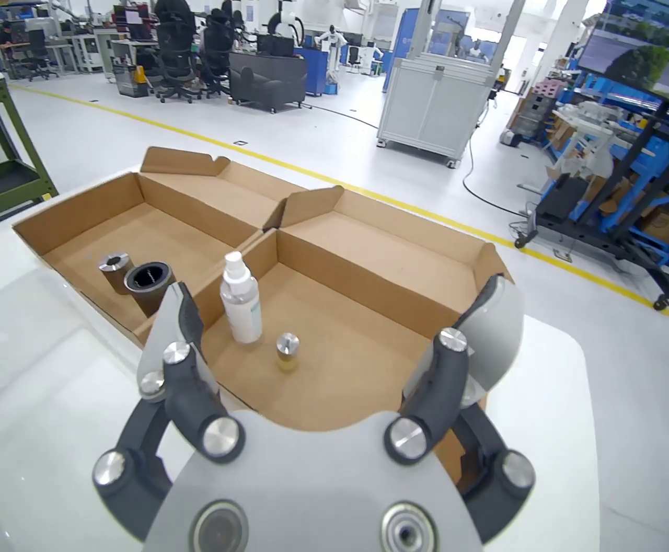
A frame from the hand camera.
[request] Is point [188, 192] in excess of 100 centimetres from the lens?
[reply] no
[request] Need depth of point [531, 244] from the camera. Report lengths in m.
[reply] 1.599
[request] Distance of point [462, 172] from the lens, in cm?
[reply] 235.9
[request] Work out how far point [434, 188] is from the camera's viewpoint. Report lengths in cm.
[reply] 203.4
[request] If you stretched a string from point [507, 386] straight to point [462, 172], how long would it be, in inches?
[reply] 100.6
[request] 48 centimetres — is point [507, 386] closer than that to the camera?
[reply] yes
